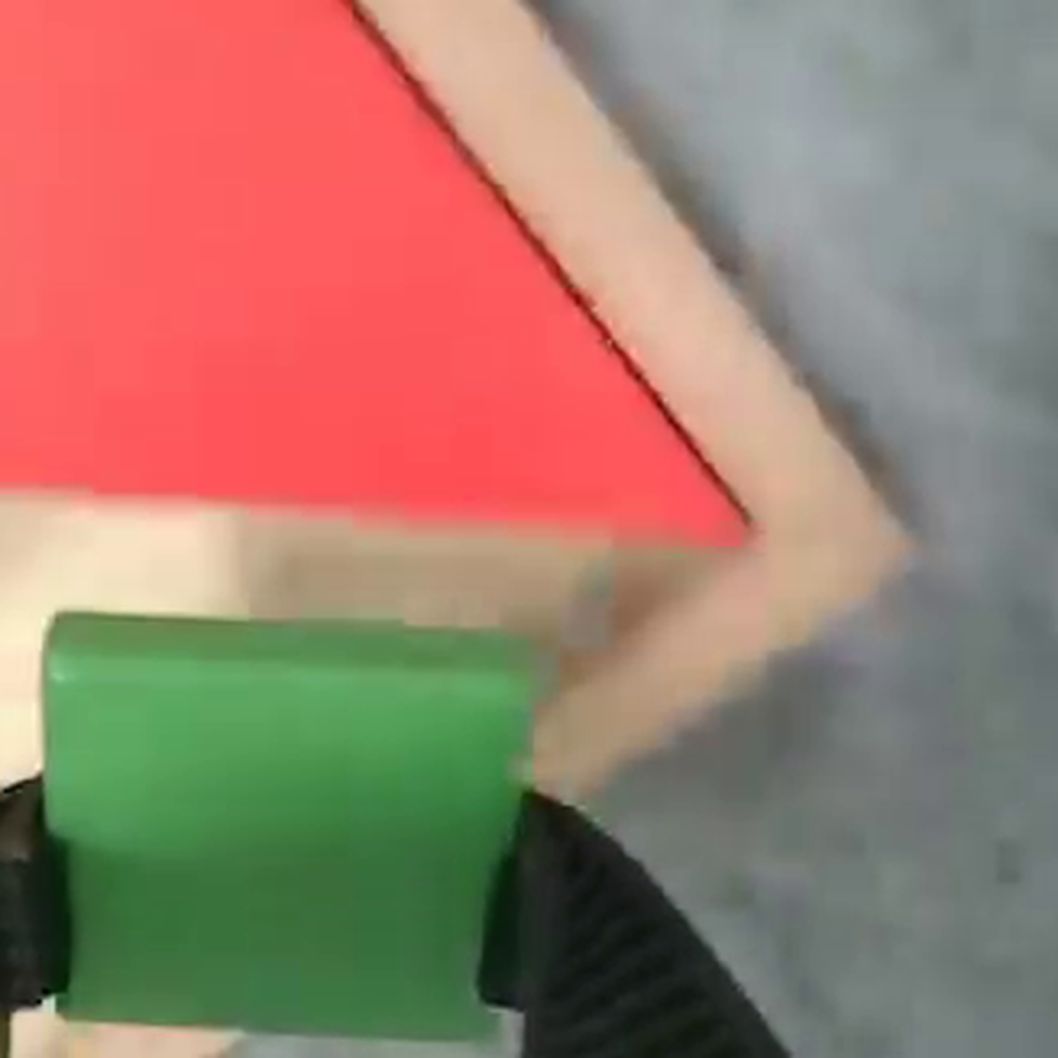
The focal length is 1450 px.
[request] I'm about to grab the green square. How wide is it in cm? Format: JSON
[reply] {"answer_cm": 3.5}
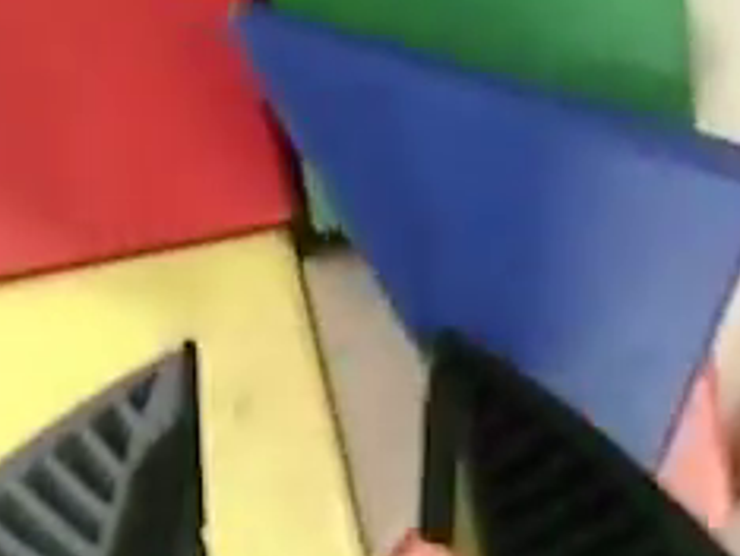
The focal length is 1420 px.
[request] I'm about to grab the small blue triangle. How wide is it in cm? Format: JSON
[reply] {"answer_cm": 2.4}
